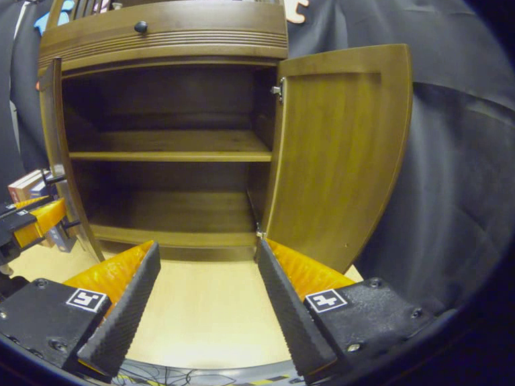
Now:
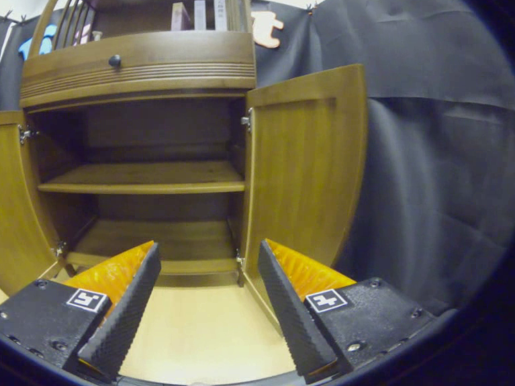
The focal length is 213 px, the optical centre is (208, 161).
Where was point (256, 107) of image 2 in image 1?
[289, 77]
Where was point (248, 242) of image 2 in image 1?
[270, 217]
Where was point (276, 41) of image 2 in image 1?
[301, 17]
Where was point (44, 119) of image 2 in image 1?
[65, 87]
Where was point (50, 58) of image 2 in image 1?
[69, 27]
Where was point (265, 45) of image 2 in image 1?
[291, 20]
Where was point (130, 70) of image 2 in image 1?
[157, 35]
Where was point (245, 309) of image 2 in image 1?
[260, 286]
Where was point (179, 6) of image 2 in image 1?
out of view
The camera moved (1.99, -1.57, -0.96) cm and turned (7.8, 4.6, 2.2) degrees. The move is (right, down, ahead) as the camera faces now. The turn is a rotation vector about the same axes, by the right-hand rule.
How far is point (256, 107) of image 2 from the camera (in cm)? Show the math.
Same point in image 1: (289, 77)
Lens distortion: too large to triangulate
Depth ~ 37.4 cm
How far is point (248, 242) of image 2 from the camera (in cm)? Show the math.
Same point in image 1: (270, 217)
Lens distortion: too large to triangulate
Depth ~ 45.9 cm
